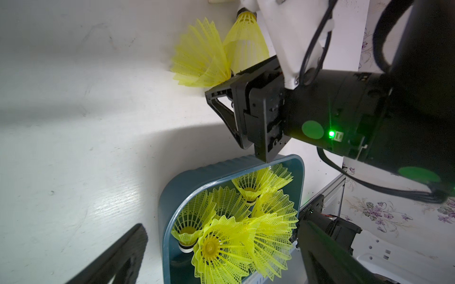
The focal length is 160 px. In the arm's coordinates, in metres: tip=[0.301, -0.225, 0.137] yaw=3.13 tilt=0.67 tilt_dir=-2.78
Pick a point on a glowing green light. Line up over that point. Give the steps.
Glowing green light: pixel (331, 134)
Spot straight below the gripper: (163, 164)
Offset right in the image ≈ 0.071 m
Offset up in the image ≈ 0.050 m
Image right, in the arm's axes = (cos(yaw), sin(yaw)) = (cos(3.13), sin(3.13)) = (-1.000, 0.012)
Image up, in the arm's axes = (-sin(yaw), cos(yaw)) = (-0.012, -1.000)
Move = offset right × image right + offset up × image up = 0.071 × (-1.000, 0.012) + 0.050 × (-0.012, -1.000) = (-0.072, -0.049) m
Goal = tip + move = (0.301, -0.225) + (-0.072, -0.049) = (0.229, -0.274) m
Length of the move = √((-0.072)² + (-0.049)²) = 0.087 m
Already lined up (within 0.02 m)? 0.087 ≥ 0.02, so no
